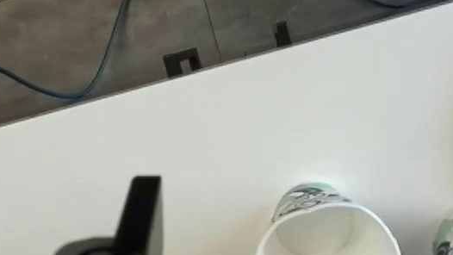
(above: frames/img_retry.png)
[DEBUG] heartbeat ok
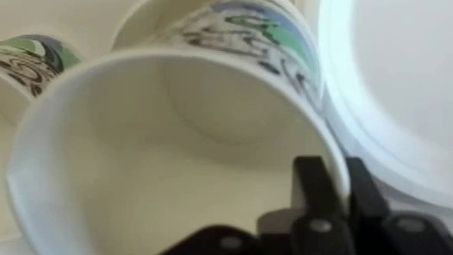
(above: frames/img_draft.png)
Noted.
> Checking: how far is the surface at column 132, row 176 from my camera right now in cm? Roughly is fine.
21cm.
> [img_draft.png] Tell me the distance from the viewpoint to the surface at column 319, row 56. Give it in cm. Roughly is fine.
34cm.
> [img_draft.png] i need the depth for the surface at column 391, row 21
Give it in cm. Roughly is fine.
35cm.
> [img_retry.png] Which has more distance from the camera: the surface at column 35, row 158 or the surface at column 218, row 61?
The surface at column 218, row 61.
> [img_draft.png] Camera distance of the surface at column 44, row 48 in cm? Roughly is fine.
33cm.
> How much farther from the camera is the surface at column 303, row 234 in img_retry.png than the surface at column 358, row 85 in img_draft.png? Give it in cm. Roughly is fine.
13cm.
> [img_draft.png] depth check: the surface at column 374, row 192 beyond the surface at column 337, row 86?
No.
